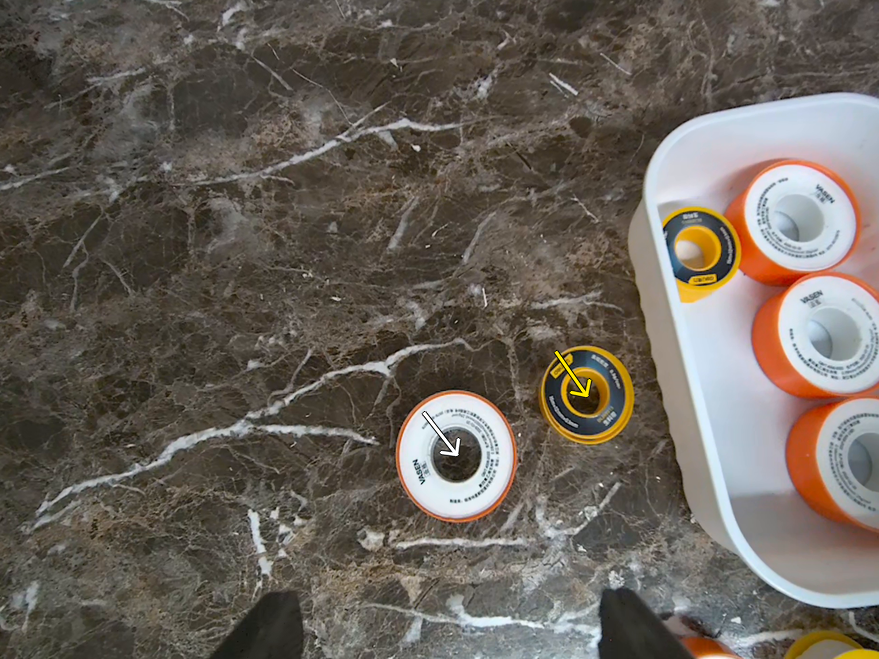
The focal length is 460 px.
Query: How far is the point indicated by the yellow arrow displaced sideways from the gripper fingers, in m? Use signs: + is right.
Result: 0.09
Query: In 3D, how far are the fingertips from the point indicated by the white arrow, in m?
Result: 0.20
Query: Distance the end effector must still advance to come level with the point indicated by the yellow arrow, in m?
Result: 0.19
